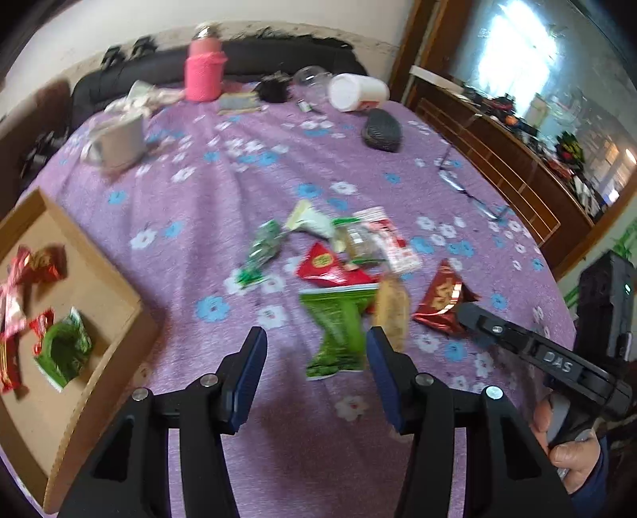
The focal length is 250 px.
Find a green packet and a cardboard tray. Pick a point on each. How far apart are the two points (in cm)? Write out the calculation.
Green packet: at (337, 310), depth ≈ 15.2 cm
Cardboard tray: at (111, 305), depth ≈ 14.0 cm
Gap in the image plane ≈ 17.4 cm
Depth gap = 15.2 - 14.0 = 1.2 cm
Total distance = √(gap in the image plane² + depth gap²) = √(17.4² + 1.2²) = 17.4 cm
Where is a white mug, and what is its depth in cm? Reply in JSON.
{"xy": [124, 146], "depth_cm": 20.2}
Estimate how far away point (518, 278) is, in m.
0.251
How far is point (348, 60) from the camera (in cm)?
108.5
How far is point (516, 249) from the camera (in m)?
0.290
